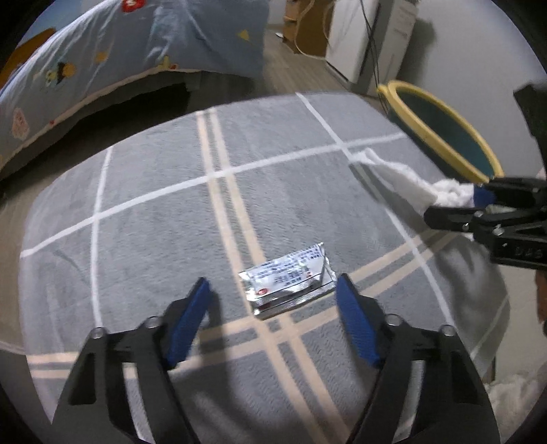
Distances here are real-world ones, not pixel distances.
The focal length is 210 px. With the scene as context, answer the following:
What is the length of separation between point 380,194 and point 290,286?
4.62 inches

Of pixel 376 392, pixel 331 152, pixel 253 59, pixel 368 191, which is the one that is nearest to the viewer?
pixel 376 392

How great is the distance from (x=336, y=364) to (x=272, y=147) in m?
0.184

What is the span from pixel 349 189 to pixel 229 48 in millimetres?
470

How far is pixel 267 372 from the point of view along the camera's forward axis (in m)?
0.102

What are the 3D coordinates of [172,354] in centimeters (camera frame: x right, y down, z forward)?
(-3.7, 4.7, 6.0)

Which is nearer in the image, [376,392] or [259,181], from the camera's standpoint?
[376,392]

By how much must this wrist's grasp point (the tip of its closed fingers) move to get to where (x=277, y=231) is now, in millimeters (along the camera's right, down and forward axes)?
(2, -31, 17)

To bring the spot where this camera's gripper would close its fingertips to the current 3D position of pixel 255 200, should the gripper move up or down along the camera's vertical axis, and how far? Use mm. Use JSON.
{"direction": "up", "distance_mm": 54}

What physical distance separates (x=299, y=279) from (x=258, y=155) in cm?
11.7

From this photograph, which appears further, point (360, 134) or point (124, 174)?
point (360, 134)

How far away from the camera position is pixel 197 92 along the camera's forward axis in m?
0.474

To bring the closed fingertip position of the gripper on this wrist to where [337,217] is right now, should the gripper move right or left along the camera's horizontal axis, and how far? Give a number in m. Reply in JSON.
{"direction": "right", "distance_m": 0.048}

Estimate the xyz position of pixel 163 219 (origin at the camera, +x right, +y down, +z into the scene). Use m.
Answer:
(-0.085, -0.005, 0.146)

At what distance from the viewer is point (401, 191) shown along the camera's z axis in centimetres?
14.1

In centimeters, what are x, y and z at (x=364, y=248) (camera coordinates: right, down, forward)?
(6.6, 1.7, 14.4)

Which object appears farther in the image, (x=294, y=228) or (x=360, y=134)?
(x=360, y=134)

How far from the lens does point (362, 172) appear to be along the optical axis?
7.11 inches

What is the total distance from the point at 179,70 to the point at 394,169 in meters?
0.508

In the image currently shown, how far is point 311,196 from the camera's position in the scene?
164mm

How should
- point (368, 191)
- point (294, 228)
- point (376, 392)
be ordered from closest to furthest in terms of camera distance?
1. point (376, 392)
2. point (294, 228)
3. point (368, 191)

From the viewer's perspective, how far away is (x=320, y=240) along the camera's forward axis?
0.146m

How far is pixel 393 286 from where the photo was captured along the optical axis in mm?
130

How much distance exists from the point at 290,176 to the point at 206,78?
49.2 cm

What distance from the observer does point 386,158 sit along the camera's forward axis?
0.194 m

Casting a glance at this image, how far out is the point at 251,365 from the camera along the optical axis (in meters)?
0.104

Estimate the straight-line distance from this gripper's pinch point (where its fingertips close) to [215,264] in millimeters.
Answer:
39
